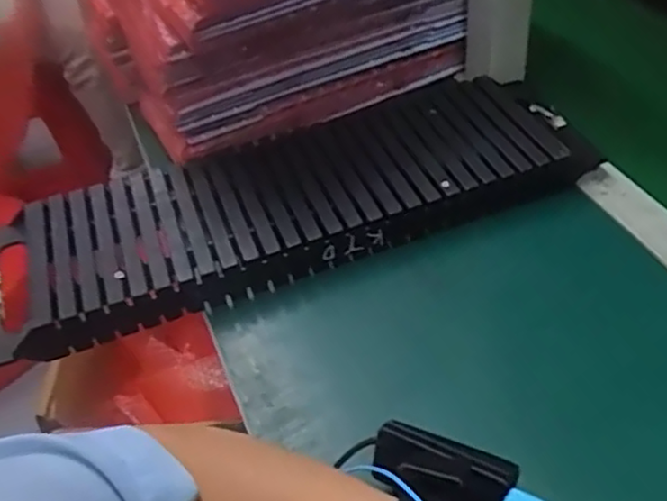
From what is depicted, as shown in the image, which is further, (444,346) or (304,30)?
(304,30)

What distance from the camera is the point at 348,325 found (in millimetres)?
448

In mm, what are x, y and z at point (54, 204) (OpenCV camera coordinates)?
(-218, -36, 559)

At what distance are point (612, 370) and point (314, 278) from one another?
8.30 inches

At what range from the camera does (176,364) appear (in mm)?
1057

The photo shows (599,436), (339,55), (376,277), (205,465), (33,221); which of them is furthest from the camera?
(339,55)

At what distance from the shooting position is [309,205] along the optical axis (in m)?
0.51

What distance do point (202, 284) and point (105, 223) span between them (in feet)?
0.39

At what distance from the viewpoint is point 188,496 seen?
0.32 meters

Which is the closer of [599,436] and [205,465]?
[205,465]

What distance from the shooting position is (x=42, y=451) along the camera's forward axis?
31.3 cm

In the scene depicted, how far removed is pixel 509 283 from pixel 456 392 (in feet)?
0.28

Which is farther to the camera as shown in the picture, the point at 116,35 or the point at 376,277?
the point at 116,35

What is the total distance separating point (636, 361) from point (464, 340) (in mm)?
107

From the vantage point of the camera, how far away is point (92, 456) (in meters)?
0.32

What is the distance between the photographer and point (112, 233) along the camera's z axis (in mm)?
555

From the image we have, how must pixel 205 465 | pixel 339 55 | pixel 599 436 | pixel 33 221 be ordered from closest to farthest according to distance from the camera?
pixel 205 465 → pixel 599 436 → pixel 33 221 → pixel 339 55

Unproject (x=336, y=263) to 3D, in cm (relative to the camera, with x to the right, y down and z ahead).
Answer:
(0.2, 0.9, 50.5)

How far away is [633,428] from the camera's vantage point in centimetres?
40.0

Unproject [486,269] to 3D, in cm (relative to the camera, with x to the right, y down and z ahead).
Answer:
(10.3, 1.3, 46.3)

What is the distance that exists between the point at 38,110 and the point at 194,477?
172.0 cm

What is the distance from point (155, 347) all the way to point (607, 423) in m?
0.82

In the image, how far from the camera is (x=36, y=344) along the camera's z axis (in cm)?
46.4
